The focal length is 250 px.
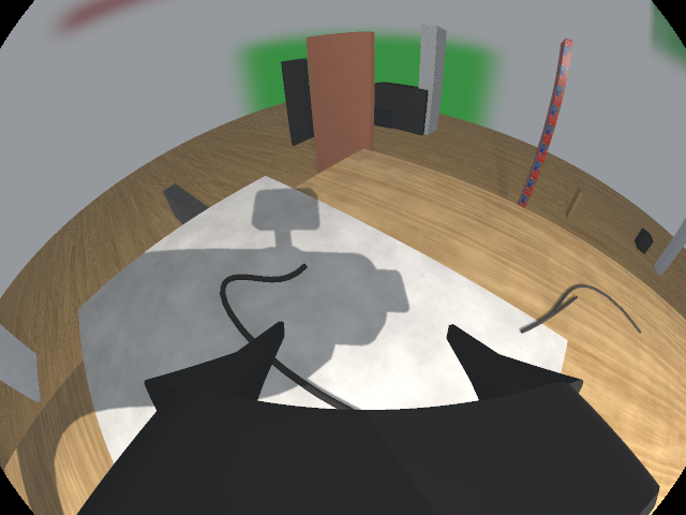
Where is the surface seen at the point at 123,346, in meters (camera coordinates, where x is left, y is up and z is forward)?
(0.263, -0.106, 0.205)

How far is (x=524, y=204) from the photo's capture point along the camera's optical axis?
1.137 meters

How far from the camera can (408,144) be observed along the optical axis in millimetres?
2573

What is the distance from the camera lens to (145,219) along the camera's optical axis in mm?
1840

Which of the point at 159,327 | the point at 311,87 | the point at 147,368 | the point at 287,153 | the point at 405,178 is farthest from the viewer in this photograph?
the point at 287,153

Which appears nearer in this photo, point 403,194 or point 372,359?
point 372,359

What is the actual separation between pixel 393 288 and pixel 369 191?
0.625 ft

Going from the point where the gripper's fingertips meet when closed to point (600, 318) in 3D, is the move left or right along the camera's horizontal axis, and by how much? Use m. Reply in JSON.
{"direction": "right", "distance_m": 0.333}

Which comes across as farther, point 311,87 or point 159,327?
point 311,87

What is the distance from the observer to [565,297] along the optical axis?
22.5cm

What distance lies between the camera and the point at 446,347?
20.9 cm

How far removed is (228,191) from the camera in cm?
200.5

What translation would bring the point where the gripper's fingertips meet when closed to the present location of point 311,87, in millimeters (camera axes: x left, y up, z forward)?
(194, 1011, 1073)

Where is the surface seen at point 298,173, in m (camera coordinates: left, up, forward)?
(0.400, 0.756, 2.135)

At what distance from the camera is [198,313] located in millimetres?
241

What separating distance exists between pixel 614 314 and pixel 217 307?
20.86 inches

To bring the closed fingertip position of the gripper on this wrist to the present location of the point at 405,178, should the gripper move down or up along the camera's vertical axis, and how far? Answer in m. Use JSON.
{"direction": "up", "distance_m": 0.177}

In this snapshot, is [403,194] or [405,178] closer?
[403,194]

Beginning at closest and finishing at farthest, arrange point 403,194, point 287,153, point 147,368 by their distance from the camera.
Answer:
point 147,368 → point 403,194 → point 287,153

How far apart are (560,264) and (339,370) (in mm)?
338

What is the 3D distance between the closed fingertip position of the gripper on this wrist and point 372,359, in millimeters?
99

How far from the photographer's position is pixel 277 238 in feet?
1.045

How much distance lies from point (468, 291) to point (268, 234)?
0.260m

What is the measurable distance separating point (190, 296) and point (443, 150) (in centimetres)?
285.2

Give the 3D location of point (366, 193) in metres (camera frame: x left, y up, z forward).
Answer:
(-0.036, 0.101, 0.385)

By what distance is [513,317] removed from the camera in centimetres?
22.2

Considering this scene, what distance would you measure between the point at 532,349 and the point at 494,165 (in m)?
2.770
